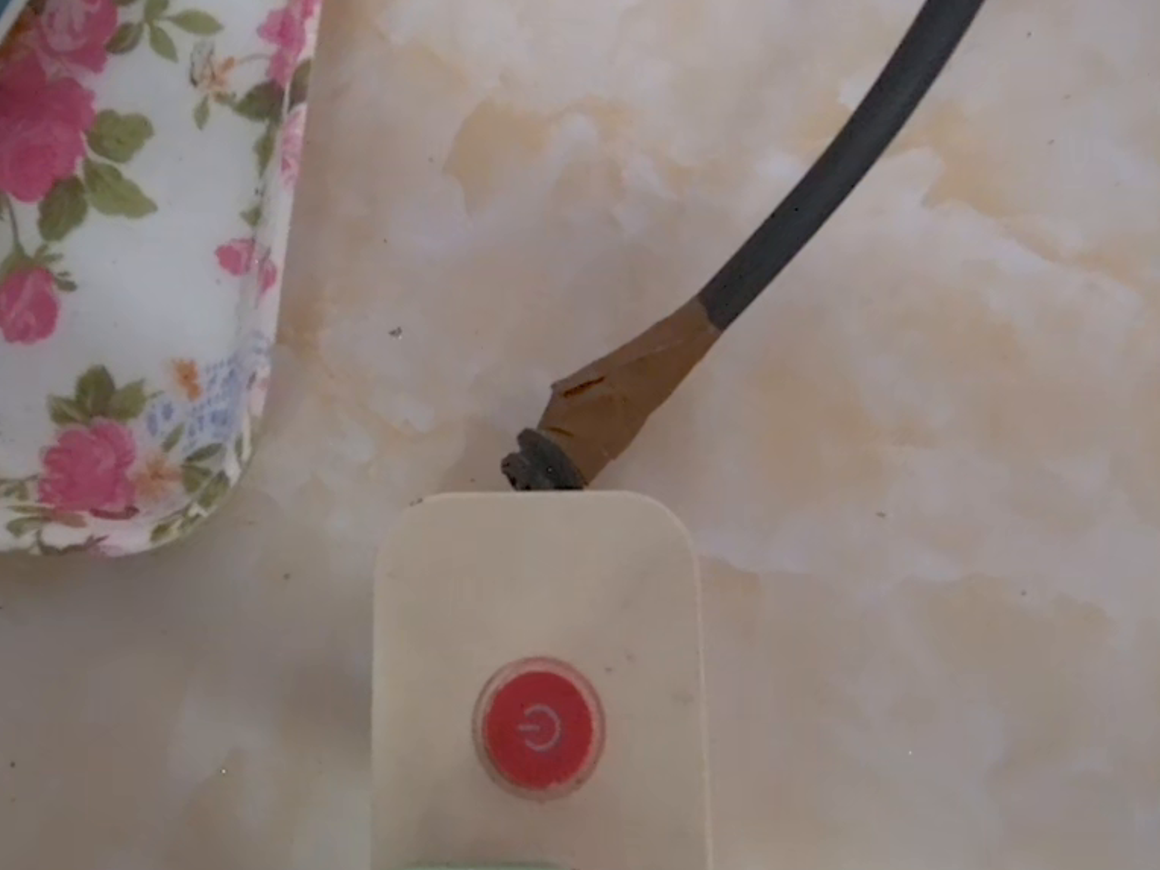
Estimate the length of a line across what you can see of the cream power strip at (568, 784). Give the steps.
Real size ≈ 4.6 cm
Edges: (371, 792), (708, 779)
Size in pixels = √((708 − 371)² + (792 − 779)²) = 337 px
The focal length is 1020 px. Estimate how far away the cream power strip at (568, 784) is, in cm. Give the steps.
Distance = focal length × real size ÷ size in pixels = 1020 × 4.6 ÷ 337 = 13.9 cm
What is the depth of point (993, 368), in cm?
17.9
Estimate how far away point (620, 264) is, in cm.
18.3
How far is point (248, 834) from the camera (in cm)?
16.6
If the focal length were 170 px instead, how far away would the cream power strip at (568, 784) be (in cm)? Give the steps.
Distance = focal length × real size ÷ size in pixels = 170 × 4.6 ÷ 337 = 2.3 cm
